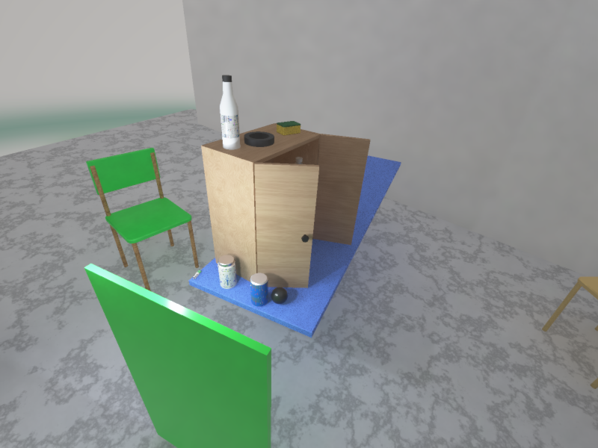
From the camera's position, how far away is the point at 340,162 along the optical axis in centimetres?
131.1

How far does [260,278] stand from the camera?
1118 millimetres

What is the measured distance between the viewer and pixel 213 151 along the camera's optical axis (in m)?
1.04

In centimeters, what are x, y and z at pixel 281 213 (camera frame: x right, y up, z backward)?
(-6.2, 3.6, -105.8)

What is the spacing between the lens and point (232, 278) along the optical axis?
1.20 metres

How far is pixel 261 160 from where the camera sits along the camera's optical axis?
1.00 m

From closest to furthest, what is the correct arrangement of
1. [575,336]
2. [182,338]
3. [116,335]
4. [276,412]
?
[182,338], [116,335], [276,412], [575,336]

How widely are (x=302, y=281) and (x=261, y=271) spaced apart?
17.6 centimetres

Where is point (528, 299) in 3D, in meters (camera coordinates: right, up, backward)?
(1.716, -0.563, -2.248)

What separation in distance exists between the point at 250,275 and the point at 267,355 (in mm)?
624

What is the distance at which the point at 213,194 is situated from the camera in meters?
1.15

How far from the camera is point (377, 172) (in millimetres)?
2355

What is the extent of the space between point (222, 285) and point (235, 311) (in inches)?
33.75

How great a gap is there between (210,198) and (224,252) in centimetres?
24.8

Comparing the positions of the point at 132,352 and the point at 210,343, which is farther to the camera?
the point at 132,352

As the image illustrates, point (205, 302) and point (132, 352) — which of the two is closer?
point (132, 352)

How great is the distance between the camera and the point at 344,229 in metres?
1.49

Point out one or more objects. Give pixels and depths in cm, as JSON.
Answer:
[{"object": "can", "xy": [259, 290], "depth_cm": 110.9}, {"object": "sponge", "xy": [288, 128], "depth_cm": 121.8}, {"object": "jar", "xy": [227, 272], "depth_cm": 117.7}, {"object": "ball", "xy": [279, 295], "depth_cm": 114.0}]
